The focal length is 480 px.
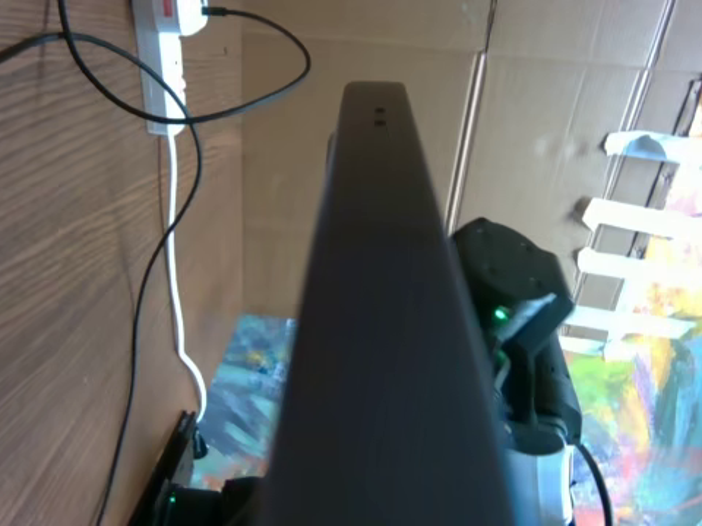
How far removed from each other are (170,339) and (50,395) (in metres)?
0.254

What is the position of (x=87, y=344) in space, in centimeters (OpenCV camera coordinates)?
(-23.0, 7.1, 40.8)

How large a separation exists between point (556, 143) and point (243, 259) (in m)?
0.673

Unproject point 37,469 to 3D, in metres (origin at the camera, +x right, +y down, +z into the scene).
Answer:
(-0.237, 0.157, 0.351)

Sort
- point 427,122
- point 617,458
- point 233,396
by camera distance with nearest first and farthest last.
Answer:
point 427,122, point 233,396, point 617,458

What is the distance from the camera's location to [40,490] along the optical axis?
1.171 ft

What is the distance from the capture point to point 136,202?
1.587ft

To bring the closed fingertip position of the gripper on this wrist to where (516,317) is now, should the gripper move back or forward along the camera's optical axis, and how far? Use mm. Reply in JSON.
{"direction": "forward", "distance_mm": 160}

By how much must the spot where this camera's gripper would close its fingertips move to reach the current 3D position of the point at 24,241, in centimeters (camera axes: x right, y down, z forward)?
(-22.0, -4.8, 22.2)

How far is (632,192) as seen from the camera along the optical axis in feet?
3.162

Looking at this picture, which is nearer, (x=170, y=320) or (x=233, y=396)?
(x=170, y=320)

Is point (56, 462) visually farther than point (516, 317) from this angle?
Yes

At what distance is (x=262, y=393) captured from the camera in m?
1.181

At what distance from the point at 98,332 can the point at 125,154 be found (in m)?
0.170

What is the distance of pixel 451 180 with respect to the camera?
37.76 inches

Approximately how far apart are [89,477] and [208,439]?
34.19 inches

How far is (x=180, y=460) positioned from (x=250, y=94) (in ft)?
2.124

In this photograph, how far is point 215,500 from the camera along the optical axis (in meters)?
0.571

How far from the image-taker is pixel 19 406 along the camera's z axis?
326mm

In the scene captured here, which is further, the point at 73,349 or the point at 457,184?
the point at 457,184

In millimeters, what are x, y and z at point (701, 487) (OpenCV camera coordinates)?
(961, 616, 1312)

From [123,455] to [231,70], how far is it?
0.617 m

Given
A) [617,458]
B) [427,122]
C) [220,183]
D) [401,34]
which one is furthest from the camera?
[617,458]

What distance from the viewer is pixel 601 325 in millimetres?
1100

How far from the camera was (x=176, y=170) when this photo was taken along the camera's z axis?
1.931 ft

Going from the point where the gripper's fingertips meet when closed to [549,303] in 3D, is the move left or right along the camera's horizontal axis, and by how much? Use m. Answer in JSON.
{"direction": "right", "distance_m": 0.109}

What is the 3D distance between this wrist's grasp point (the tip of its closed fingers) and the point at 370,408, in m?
0.050
